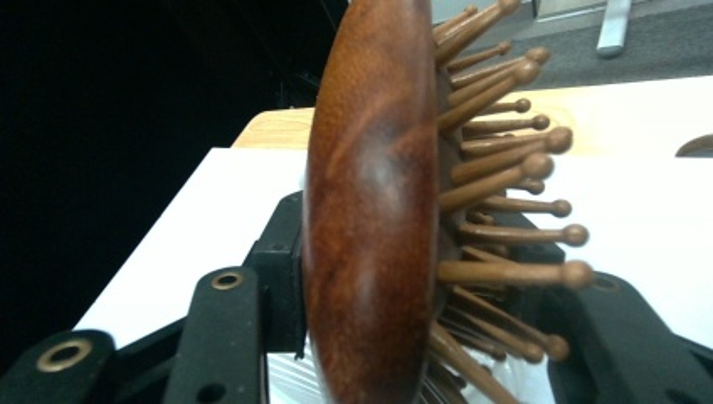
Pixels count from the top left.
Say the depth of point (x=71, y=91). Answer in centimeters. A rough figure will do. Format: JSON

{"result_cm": 92}

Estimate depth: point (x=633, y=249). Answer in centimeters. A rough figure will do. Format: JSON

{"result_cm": 21}

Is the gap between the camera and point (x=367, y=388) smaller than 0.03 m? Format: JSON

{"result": false}

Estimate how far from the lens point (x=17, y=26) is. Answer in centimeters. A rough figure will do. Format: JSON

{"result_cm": 83}

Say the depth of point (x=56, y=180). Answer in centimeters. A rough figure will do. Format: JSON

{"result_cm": 93}

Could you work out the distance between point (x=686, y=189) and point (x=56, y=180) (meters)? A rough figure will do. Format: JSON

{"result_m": 1.20}

